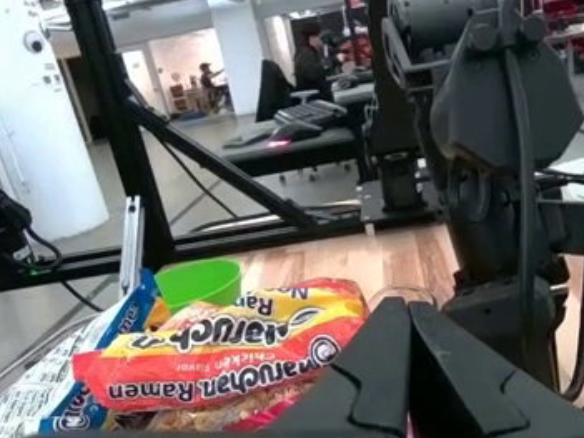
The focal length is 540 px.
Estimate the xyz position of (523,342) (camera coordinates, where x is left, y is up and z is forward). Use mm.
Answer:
(-111, -59, 248)

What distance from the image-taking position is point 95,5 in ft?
2.501

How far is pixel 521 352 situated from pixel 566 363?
0.530ft

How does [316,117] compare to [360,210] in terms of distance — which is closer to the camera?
[360,210]

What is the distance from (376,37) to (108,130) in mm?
392

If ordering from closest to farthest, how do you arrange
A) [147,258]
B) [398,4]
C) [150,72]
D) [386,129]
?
[398,4], [386,129], [147,258], [150,72]

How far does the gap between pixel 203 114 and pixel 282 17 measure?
3.828ft

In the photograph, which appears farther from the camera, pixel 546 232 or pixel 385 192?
pixel 385 192

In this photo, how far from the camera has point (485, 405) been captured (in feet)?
0.201

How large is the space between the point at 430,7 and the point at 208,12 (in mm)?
5204

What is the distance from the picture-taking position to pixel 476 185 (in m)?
0.298

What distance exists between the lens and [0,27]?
3733 mm

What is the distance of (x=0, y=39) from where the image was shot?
373.7 centimetres

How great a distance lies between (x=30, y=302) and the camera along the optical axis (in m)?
3.422

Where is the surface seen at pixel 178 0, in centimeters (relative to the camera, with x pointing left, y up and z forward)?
(100.6, 197.7, 511.6)

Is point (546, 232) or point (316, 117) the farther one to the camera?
point (316, 117)

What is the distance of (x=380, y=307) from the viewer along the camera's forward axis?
3.86 inches

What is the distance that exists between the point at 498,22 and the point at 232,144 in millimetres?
1225

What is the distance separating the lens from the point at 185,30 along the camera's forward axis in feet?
16.948

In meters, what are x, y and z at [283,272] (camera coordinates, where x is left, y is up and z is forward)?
(0.008, -0.068, 0.689)

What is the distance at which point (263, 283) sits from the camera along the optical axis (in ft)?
2.192

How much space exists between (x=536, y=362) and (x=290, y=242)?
0.550 metres

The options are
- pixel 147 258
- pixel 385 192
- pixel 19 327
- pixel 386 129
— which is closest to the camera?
pixel 386 129
